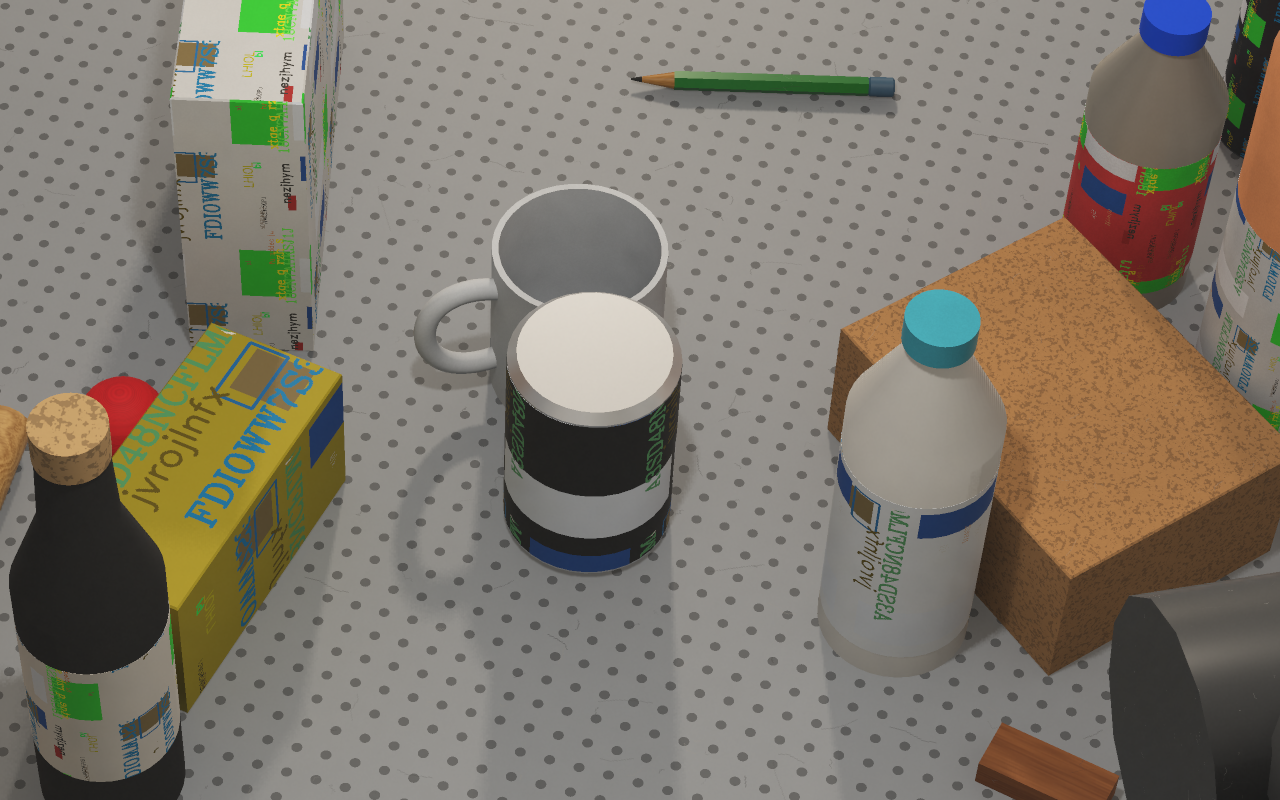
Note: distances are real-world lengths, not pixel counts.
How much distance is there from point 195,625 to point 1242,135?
58.0 centimetres

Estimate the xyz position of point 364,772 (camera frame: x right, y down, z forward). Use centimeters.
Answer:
(-11.5, 15.6, 146.8)

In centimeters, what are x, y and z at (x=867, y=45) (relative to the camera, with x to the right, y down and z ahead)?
(11.4, -17.7, 175.5)

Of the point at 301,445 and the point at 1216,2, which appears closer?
the point at 301,445

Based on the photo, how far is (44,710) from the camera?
4.543ft

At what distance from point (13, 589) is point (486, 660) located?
24.1 centimetres

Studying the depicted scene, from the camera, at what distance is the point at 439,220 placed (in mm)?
1667

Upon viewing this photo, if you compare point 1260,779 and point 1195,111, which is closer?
point 1260,779

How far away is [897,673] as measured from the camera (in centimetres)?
150.8

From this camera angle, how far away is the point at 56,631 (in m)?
1.336

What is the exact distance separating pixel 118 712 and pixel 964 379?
35.8 centimetres

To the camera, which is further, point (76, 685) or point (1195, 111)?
point (1195, 111)

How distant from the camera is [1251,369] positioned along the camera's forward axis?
4.996ft

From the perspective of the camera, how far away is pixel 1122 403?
152.1 centimetres

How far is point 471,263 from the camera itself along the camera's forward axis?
5.416ft

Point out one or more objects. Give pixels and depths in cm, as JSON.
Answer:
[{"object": "pencil", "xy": [773, 83], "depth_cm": 172.4}]

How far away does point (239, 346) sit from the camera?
1515 millimetres

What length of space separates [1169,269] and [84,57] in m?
0.538
